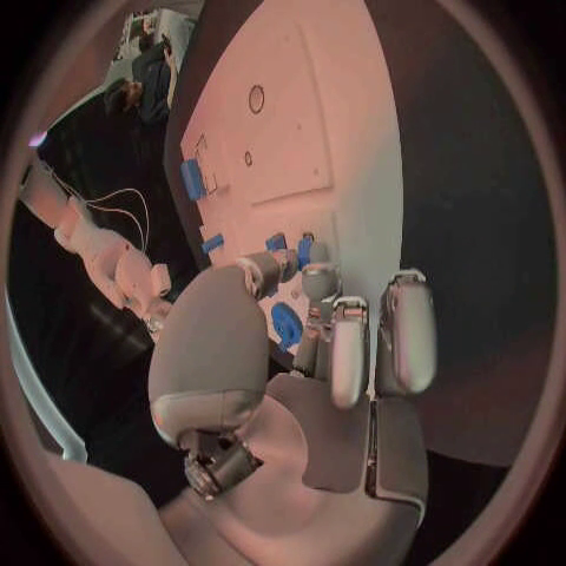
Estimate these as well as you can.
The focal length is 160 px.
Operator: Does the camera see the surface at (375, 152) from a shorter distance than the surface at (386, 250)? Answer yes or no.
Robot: Yes
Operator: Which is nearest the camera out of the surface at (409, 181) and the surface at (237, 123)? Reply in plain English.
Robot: The surface at (409, 181), I think.
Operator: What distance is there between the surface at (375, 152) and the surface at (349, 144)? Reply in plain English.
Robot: Just about 1.9 cm.
